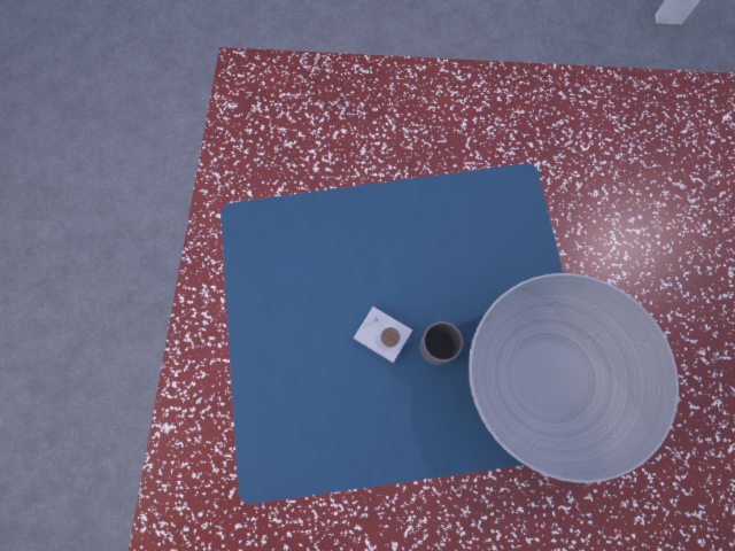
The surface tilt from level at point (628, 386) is 43 deg.
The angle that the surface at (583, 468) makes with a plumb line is 26 deg.
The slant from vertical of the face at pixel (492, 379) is 52 deg.
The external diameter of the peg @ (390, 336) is 0.026 m.
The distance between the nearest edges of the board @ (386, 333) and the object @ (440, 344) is 0.016 m.
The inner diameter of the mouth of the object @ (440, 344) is 0.047 m.
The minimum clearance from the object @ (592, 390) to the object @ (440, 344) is 0.014 m.
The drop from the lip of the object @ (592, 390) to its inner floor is 0.089 m.
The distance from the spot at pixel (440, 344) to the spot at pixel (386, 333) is 0.080 m.
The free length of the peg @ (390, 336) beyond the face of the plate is 0.011 m.
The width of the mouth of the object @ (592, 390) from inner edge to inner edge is 0.242 m.
